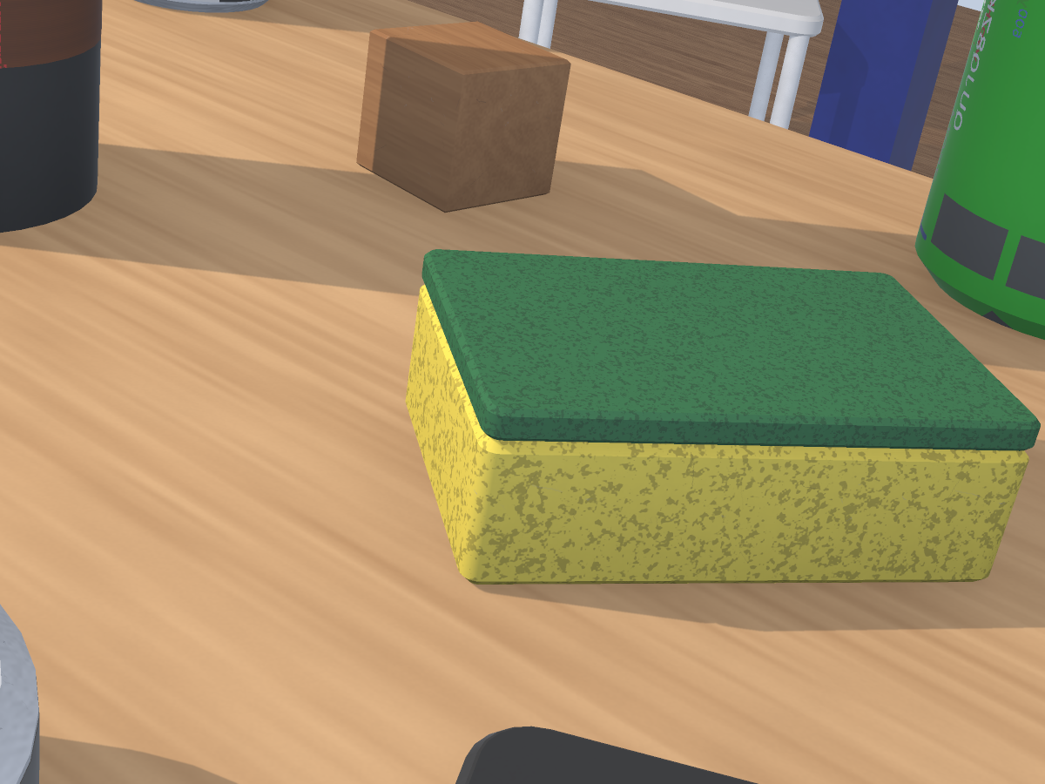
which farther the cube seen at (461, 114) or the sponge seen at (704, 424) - the cube
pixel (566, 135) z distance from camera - 19.6 inches
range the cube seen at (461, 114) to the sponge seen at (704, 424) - 6.9 inches
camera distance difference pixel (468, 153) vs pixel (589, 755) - 7.8 inches
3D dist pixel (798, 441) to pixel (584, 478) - 1.5 inches
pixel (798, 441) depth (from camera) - 10.3 inches
